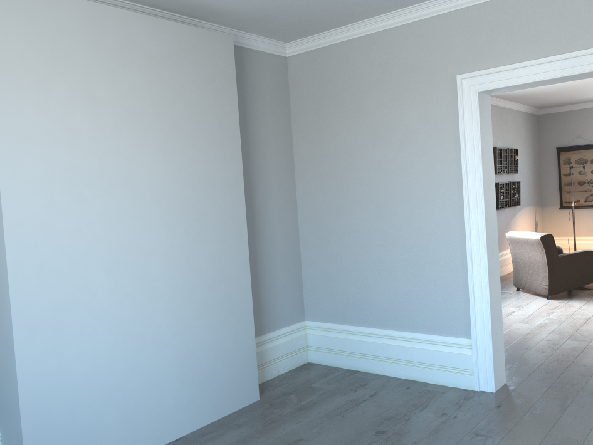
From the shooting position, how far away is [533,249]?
6.81 meters

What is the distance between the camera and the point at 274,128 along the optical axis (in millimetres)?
4645

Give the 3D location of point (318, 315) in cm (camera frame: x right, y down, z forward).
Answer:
(19, 80, 480)

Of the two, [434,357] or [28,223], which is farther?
[434,357]

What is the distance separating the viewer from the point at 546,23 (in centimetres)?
344

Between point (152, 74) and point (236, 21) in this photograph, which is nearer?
point (152, 74)

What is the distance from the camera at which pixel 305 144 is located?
15.5 feet

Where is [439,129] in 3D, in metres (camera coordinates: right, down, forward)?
(1.02, -0.66, 3.95)

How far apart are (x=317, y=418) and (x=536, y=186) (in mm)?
8069

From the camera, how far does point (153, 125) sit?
338cm

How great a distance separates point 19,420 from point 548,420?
2934mm

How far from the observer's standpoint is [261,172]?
14.8 ft

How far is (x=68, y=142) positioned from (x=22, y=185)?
0.34 metres

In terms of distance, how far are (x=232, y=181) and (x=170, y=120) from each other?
0.63 meters

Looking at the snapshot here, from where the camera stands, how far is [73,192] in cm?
297

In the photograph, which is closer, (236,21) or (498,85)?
(498,85)

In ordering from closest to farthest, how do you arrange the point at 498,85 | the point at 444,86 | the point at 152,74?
the point at 152,74 < the point at 498,85 < the point at 444,86

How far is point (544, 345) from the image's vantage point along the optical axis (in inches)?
191

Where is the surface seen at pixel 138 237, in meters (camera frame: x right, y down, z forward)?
(-0.93, 0.09, 3.27)

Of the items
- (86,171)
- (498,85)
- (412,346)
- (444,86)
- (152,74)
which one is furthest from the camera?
(412,346)

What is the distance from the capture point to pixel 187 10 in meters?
3.71

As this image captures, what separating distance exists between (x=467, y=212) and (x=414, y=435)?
4.96ft

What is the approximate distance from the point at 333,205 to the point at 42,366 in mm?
2532
